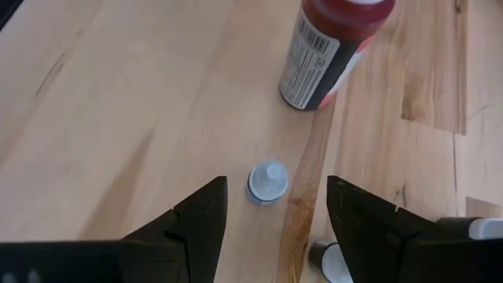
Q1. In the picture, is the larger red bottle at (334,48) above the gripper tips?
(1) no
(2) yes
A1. (2)

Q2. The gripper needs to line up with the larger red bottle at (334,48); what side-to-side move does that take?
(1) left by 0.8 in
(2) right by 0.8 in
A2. (2)

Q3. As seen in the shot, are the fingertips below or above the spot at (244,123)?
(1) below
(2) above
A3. (1)

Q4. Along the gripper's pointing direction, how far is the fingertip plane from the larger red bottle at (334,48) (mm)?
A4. 14 mm

